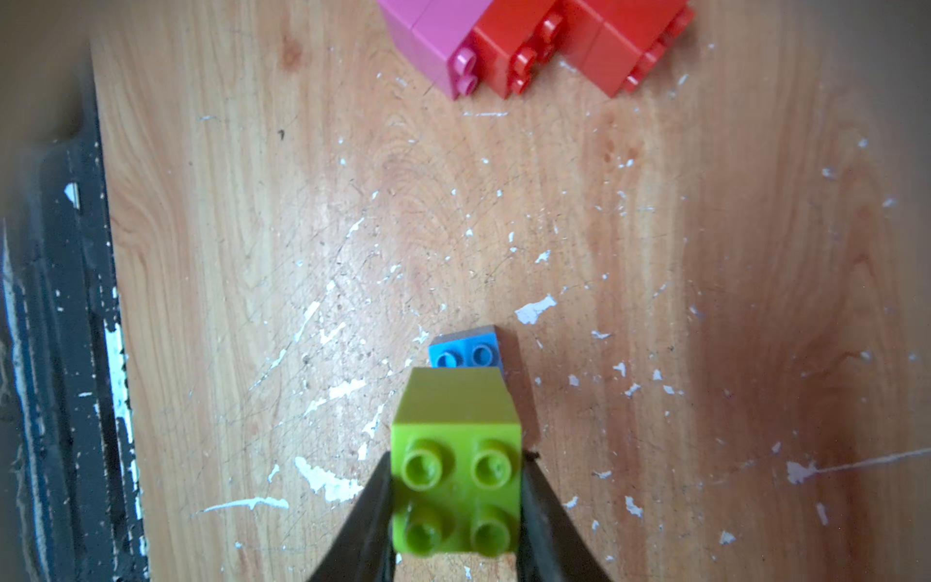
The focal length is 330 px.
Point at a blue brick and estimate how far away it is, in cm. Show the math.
Position in the image: (466, 353)
Opposite edges: (428, 349), (499, 349)
Span in pixels = 499 - 428 = 71 px
Actual span ~ 3.2 cm
Distance = focal length * actual span / span in pixels = 330 * 3.2 / 71 = 14.9 cm
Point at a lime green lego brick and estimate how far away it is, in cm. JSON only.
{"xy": [456, 468], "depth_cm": 7.8}
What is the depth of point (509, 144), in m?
0.160
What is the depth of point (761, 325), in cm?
15.2
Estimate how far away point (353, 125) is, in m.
0.168
